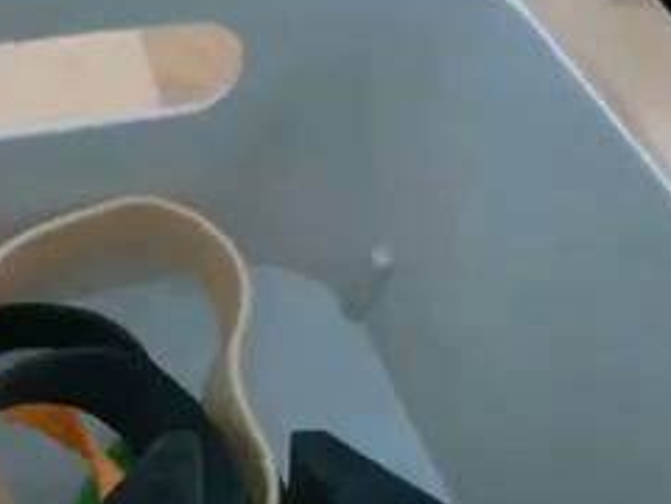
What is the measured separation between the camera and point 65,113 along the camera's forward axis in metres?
0.23

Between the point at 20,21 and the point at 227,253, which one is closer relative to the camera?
the point at 20,21

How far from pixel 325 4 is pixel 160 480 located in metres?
0.10

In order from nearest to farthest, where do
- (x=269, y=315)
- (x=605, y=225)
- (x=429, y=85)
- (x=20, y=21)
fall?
(x=20, y=21)
(x=605, y=225)
(x=429, y=85)
(x=269, y=315)

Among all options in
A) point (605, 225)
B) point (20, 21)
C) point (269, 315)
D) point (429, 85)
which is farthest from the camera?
point (269, 315)

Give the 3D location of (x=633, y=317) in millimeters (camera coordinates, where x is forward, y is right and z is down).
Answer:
(158, 47, 11)

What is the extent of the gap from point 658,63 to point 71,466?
0.752 ft

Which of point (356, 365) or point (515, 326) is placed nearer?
point (515, 326)

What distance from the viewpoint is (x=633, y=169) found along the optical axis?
155 millimetres

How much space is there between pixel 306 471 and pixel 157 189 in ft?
0.31

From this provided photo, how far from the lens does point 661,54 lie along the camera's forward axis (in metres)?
0.31

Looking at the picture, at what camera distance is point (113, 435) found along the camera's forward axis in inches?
5.93

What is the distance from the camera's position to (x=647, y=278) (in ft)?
0.51

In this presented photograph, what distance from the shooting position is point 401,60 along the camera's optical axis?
0.18 metres

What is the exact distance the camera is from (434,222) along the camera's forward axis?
191 millimetres

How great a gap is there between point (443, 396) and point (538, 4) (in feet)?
0.55

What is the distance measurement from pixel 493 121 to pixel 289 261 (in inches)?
2.27

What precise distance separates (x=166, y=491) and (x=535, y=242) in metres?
0.10

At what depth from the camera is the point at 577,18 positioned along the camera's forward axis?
1.031 feet

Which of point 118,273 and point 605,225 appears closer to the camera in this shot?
point 605,225

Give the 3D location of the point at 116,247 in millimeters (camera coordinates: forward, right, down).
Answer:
(178, -44, -1)

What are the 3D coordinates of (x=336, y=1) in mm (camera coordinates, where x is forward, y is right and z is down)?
(166, -1, -44)

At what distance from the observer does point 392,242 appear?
20.0 centimetres
